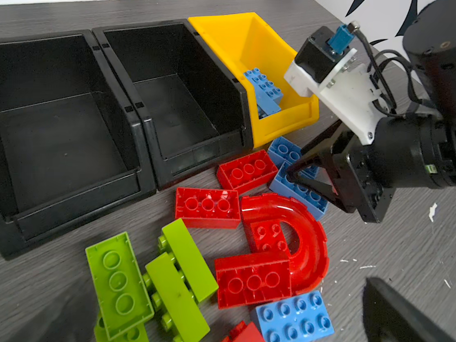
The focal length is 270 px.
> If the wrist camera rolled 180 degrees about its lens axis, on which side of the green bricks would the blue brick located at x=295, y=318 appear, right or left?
left
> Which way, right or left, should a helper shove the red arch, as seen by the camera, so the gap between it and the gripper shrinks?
left
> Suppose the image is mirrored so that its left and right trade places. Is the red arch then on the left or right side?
left
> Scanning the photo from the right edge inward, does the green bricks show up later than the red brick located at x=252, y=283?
yes
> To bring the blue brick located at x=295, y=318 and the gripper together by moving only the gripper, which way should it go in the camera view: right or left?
right
